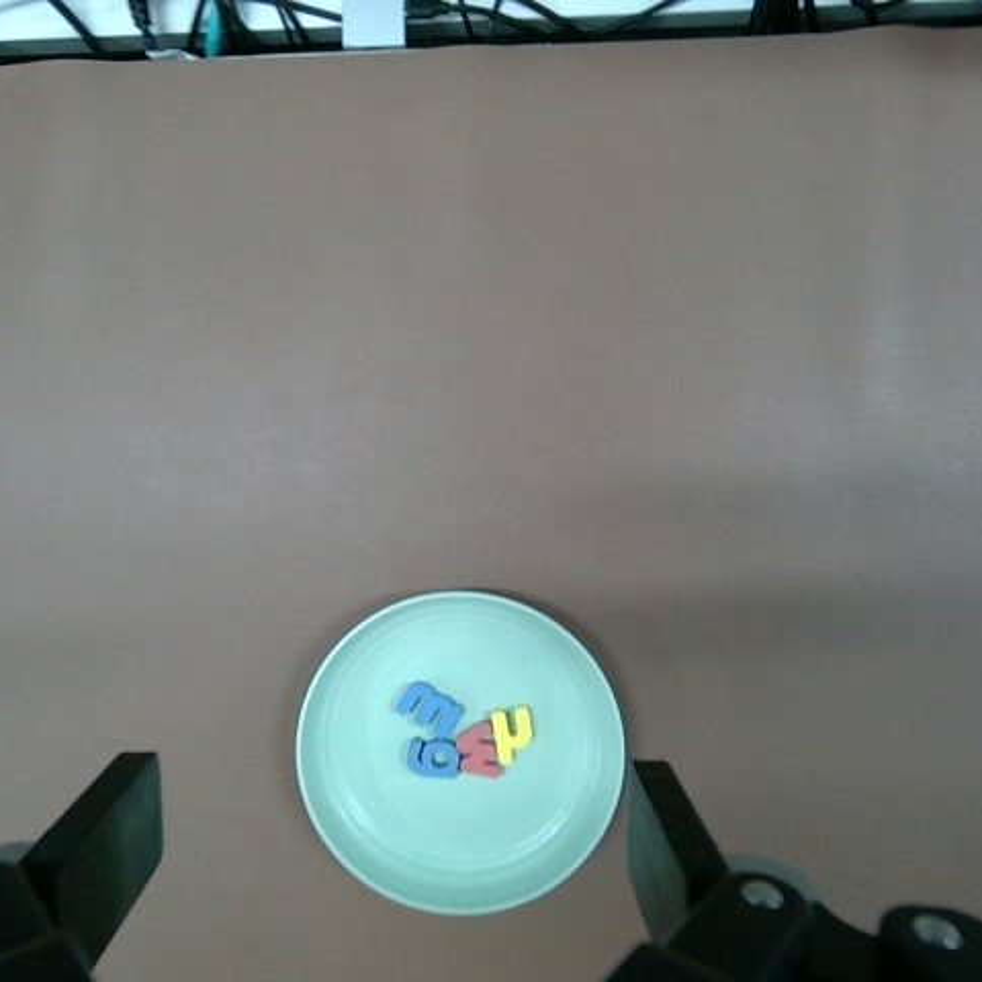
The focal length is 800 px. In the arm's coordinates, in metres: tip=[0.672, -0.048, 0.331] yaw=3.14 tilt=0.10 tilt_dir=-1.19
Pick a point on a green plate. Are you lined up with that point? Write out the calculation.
Green plate: at (399, 850)
Going straight down, the gripper lands at: (450, 602)
Offset right in the image ≈ -0.036 m
Offset up in the image ≈ -0.158 m
Image right, in the arm's axes = (cos(yaw), sin(yaw)) = (cos(3.14), sin(3.14)) = (-1.000, 0.002)
Image up, in the arm's axes = (-sin(yaw), cos(yaw)) = (-0.002, -1.000)
Move = offset right × image right + offset up × image up = -0.036 × (-1.000, 0.002) + (-0.158) × (-0.002, -1.000) = (0.036, 0.158) m
New position = tip + move = (0.672, -0.048) + (0.036, 0.158) = (0.708, 0.110) m
Length of the move = √(0.036² + 0.158²) = 0.162 m
Lined up (within 0.02 m)? 0.162 ≥ 0.02, so no
